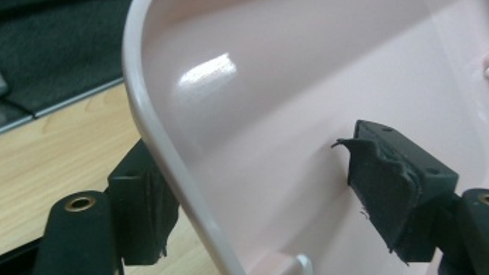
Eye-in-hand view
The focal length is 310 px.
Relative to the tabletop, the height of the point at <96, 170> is 0.0 cm.
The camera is 24.2 cm above the tabletop.
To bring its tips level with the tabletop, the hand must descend 15.9 cm.
